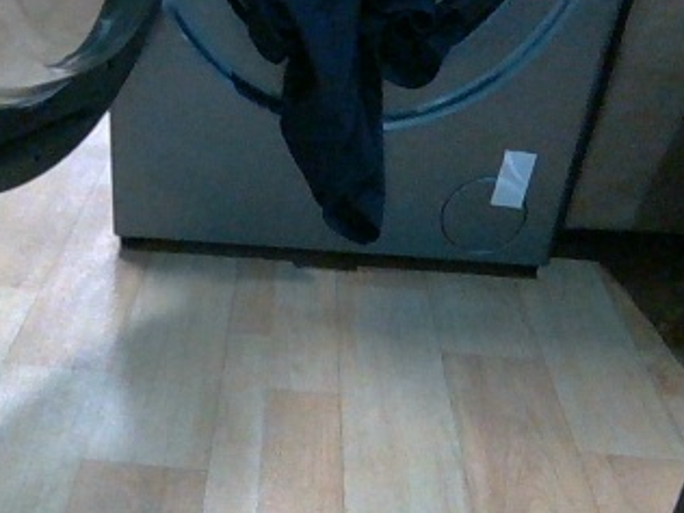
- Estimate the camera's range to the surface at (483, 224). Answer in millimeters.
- ~1219 mm
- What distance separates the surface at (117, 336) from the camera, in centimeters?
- ~102.1 cm
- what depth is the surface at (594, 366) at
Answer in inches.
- ~43.0 in
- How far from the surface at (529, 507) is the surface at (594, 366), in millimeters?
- ~282 mm
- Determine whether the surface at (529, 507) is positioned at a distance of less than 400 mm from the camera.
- no
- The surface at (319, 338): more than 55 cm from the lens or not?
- yes
